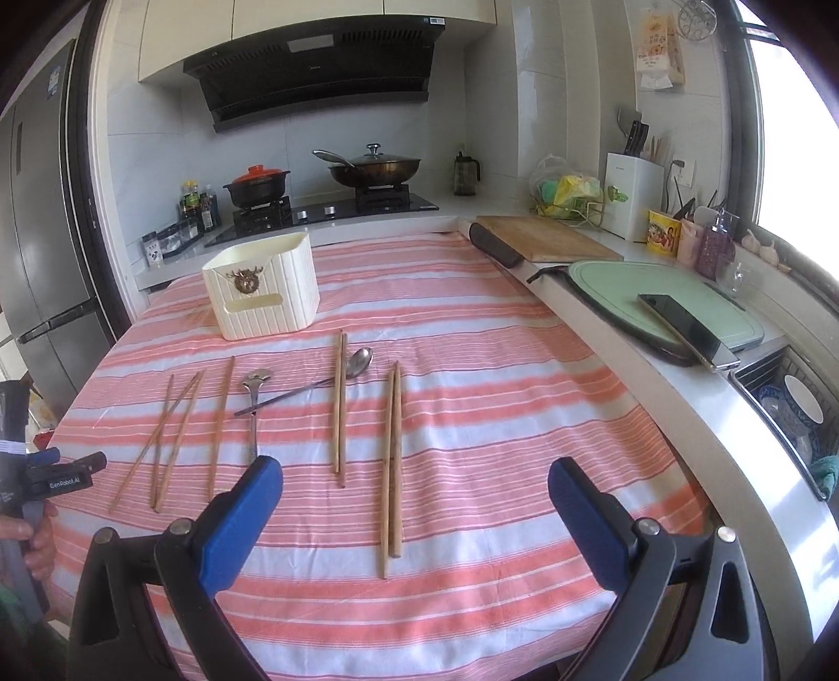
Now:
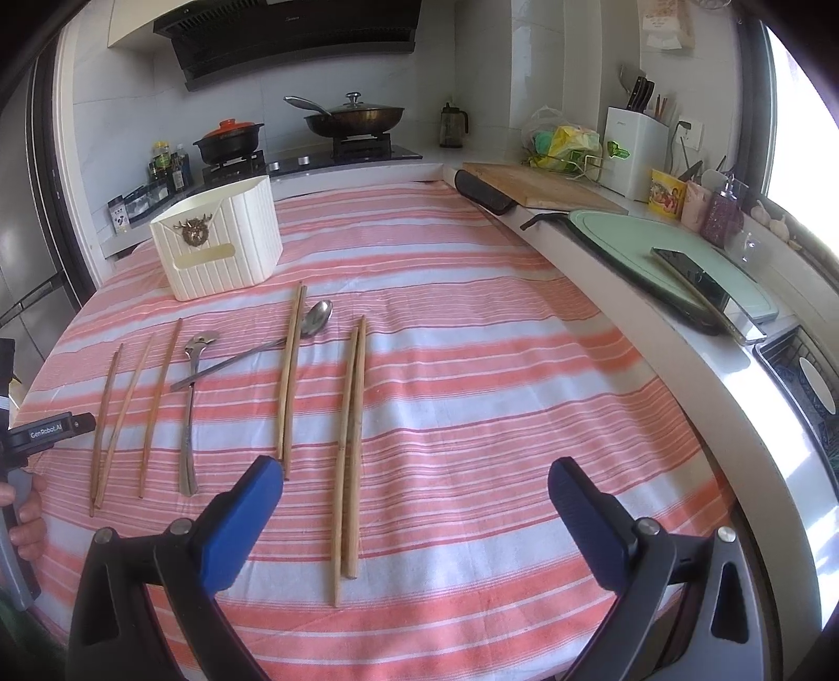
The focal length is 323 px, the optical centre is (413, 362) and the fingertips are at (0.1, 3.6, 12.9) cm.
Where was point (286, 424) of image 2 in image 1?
[340, 445]
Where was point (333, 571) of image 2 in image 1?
[382, 552]
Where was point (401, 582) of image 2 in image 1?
[435, 558]
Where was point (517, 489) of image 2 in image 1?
[521, 491]
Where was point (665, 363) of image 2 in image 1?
[645, 394]
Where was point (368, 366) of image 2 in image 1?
[404, 401]
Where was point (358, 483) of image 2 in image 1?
[400, 488]
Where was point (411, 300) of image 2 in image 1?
[436, 348]
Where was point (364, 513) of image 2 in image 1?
[405, 510]
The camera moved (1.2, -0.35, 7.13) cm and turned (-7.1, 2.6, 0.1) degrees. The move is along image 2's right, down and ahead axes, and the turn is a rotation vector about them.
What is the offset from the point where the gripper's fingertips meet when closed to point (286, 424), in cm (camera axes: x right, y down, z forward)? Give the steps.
Same point in image 1: (340, 445)
Lens distortion: too large to triangulate
Estimated depth: about 22.0 cm
Right of the camera: about -9.3 cm
Down from the camera: about 4.6 cm
From the fingertips = (right, down, depth) - fingertips = (-9.3, 4.6, 22.0) - (0.1, 3.6, 12.9) = (-9.4, 1.0, 9.1) cm
Between the fingers? no
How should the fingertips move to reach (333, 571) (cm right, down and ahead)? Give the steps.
Same point in image 1: (382, 552)
Lens distortion: too large to triangulate
Estimated depth: about 14.6 cm
Right of the camera: about -4.4 cm
Down from the camera: about 11.5 cm
From the fingertips = (right, down, depth) - fingertips = (-4.4, 11.5, 14.6) - (0.1, 3.6, 12.9) = (-4.5, 7.9, 1.7) cm
Between the fingers? no
